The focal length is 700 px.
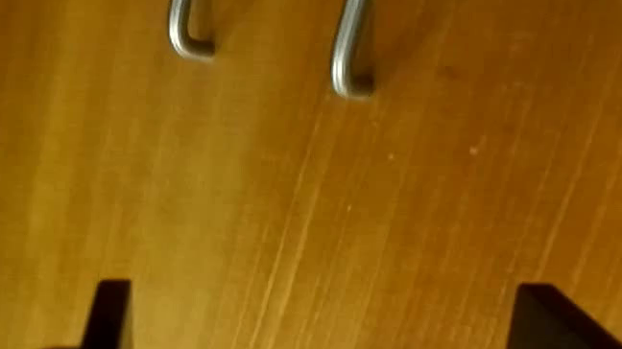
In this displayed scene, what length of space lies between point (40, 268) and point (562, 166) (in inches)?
11.51

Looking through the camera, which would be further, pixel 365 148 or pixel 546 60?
pixel 365 148

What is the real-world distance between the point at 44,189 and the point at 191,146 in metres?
0.114

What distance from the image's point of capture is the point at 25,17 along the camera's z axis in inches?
16.27

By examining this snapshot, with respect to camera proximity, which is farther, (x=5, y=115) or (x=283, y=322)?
(x=5, y=115)

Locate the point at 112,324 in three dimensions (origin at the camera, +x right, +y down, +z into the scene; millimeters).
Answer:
(-37, 28, 128)

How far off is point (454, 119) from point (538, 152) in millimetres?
34

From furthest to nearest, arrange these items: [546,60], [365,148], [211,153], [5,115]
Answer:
[5,115] > [211,153] > [365,148] > [546,60]

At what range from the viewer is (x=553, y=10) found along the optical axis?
11.15 inches

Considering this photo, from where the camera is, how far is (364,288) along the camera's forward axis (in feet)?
1.031

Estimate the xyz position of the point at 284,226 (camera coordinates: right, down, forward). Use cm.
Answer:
(-1.3, 2.5, 33.2)

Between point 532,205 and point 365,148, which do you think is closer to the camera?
point 532,205

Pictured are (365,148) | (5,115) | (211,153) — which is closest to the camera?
(365,148)

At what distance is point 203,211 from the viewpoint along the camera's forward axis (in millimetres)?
354

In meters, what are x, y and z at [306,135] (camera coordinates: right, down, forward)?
(-0.003, -0.017, 0.328)

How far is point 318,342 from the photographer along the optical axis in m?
0.324

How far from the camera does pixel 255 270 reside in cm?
33.9

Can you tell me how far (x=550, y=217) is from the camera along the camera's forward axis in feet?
0.925

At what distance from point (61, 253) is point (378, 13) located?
22.7 cm

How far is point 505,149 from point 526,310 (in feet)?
0.450

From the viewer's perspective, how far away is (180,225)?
1.180ft

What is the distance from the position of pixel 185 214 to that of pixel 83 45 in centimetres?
11.9

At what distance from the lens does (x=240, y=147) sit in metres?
0.344
